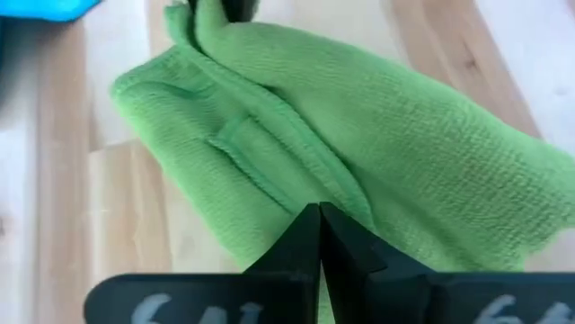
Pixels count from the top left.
Centering the claw on the green towel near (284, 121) means moving it 1.3 cm left and 3.0 cm up.
Measured along the approach axis, the fingertips are short of the green towel by 2.7 cm.
